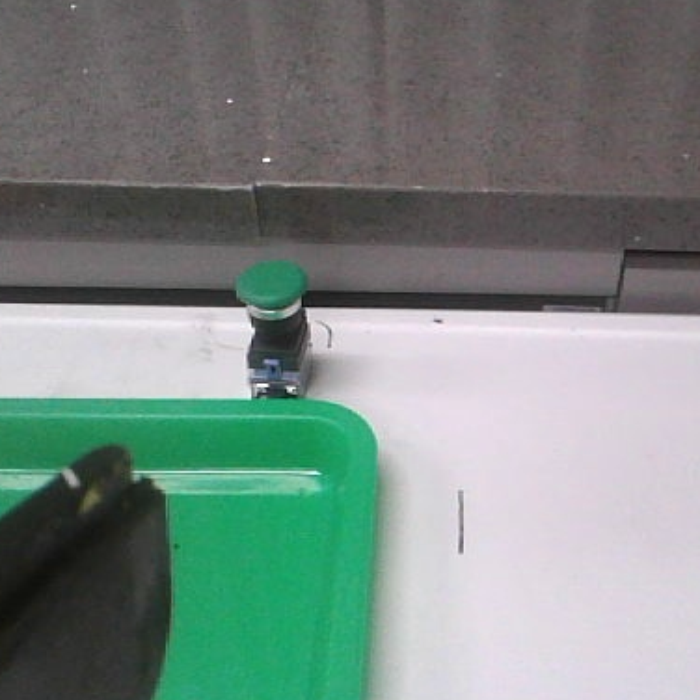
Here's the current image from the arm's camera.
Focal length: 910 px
**Question:** From the wrist camera view, how far is the green button from the fingertips? Use m. Roughly is fine. Number only.
**Answer:** 0.38

